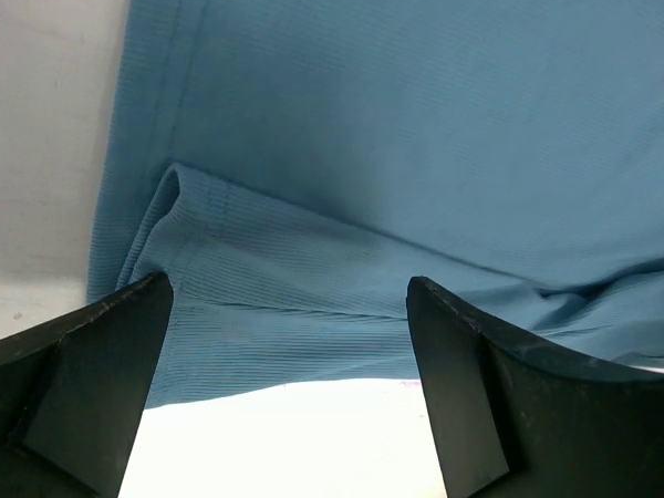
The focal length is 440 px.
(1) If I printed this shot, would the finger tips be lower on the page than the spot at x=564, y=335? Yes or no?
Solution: No.
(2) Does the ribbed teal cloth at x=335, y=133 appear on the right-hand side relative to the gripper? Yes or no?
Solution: yes
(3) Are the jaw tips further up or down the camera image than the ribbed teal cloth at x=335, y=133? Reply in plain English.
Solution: In the camera image, the jaw tips appear further down.
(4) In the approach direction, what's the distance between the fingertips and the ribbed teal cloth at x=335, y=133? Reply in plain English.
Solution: The gripper's remaining advance to be level with the ribbed teal cloth at x=335, y=133 is 3.4 centimeters.
